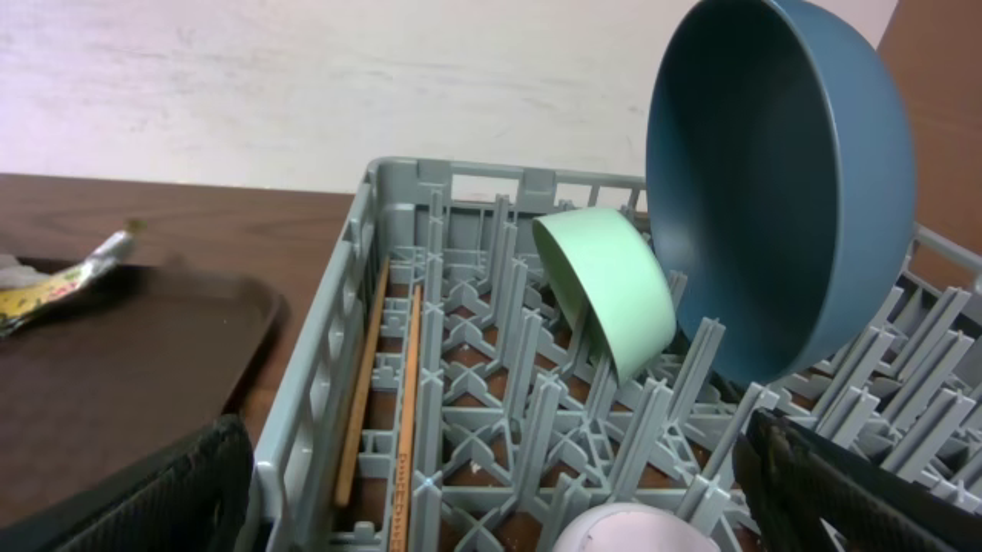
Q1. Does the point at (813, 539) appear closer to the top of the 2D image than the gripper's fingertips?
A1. No.

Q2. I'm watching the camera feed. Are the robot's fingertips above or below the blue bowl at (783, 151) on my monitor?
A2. Below.

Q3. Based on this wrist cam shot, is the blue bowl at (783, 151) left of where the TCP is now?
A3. No.

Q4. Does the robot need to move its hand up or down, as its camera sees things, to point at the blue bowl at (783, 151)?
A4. up

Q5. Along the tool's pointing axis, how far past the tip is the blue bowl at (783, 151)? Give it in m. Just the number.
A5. 0.20

